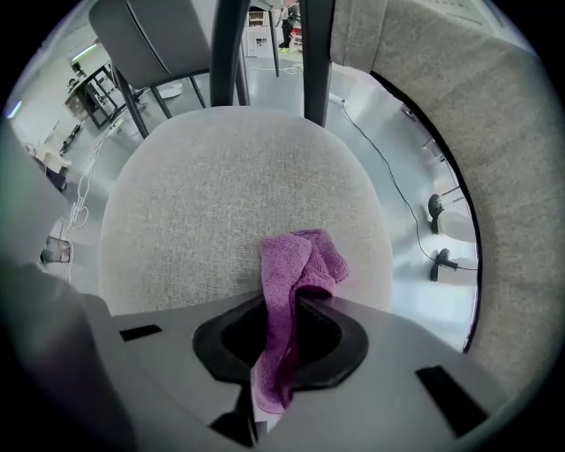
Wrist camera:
- point (x=344, y=121) range from camera: 32.1 inches.
- farther of point (x=386, y=162) and point (x=322, y=113): Point (x=386, y=162).
- point (x=405, y=233) ↔ point (x=406, y=239) distance: 1.6 inches.
- depth of point (x=406, y=239): 26.7 inches.
- camera depth of point (x=352, y=127): 31.8 inches.
